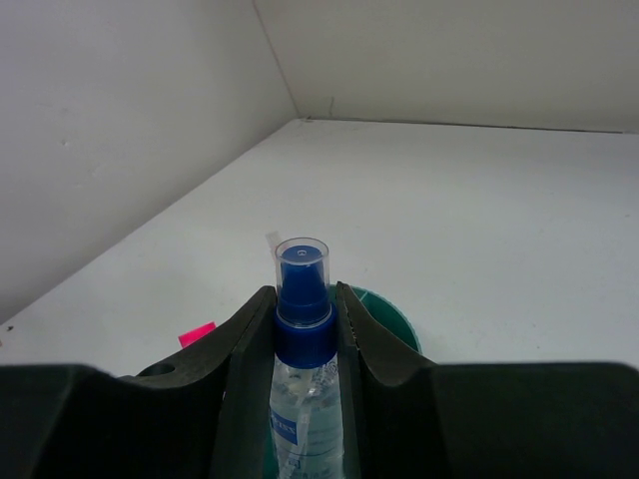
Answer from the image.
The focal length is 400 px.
The range from the camera to point (169, 201) is 762 mm.
Seen from the camera, the blue-capped spray bottle located at (303, 299) lies at a depth of 124 mm.
Between point (36, 162) and point (305, 248), the greater distance from the camera belongs to point (36, 162).
When point (575, 278) and point (141, 33) are compared by camera distance, the farther is point (141, 33).
From the viewpoint of this photo, point (26, 184) is 596 mm away.
